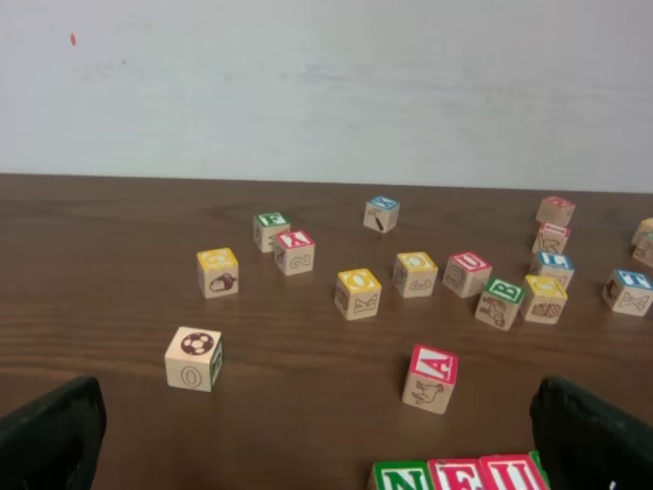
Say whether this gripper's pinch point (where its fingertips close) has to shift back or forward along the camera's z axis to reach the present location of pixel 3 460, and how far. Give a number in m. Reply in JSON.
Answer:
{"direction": "back", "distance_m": 0.027}

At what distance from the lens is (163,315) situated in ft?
1.185

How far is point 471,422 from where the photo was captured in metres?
0.299

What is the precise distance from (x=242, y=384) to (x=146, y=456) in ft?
0.249

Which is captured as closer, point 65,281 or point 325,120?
point 65,281

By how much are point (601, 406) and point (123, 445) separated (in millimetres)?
265

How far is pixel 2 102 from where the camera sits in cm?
53.0

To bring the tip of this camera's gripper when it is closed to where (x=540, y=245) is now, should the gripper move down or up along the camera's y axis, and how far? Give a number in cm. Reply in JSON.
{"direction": "up", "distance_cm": 3.3}

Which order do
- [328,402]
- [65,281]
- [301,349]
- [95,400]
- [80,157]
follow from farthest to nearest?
1. [80,157]
2. [65,281]
3. [301,349]
4. [328,402]
5. [95,400]

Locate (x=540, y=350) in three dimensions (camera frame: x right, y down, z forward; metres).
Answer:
(0.177, 0.087, 0.368)

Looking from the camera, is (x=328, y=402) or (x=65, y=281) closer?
(x=328, y=402)

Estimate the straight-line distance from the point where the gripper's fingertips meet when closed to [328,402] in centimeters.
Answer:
21.9

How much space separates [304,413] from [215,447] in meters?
0.060

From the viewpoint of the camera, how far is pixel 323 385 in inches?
12.36

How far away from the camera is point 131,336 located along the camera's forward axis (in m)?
0.336

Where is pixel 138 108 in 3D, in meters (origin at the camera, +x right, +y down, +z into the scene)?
(-0.240, -0.174, 0.555)

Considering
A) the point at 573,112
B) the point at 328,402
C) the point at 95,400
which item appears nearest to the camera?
the point at 95,400

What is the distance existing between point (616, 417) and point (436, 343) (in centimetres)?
29.7

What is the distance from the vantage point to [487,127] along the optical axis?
627 millimetres

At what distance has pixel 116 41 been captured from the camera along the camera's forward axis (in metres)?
0.513

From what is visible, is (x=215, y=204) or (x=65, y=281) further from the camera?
(x=215, y=204)

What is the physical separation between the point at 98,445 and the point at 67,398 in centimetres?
1.8

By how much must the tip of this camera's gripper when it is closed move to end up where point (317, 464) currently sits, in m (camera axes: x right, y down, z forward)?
(-0.002, 0.097, 0.167)

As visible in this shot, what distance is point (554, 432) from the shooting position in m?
0.084

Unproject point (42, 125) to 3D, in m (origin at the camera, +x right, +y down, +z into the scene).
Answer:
(-0.362, -0.152, 0.550)

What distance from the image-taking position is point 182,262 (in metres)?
0.429

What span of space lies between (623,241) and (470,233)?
19.9 cm
